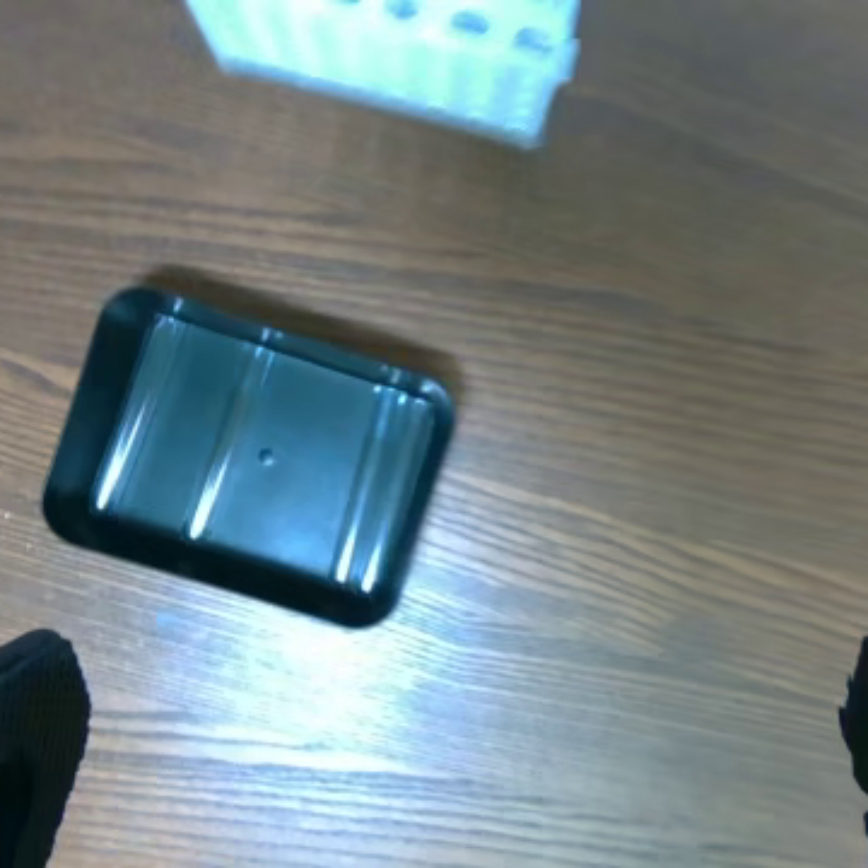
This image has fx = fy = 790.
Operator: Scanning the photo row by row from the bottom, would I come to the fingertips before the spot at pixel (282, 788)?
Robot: No.
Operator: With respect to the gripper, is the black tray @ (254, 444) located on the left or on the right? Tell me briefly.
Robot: Left, no doubt.
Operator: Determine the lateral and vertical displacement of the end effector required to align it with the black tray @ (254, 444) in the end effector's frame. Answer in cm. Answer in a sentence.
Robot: You'd move 11.8 cm left and 13.0 cm down.
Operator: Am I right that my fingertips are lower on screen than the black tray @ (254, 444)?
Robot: Yes.
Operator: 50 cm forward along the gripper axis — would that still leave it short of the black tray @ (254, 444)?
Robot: No.
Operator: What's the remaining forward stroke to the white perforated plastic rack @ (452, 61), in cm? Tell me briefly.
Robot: Roughly 34.9 cm ahead of the tips.
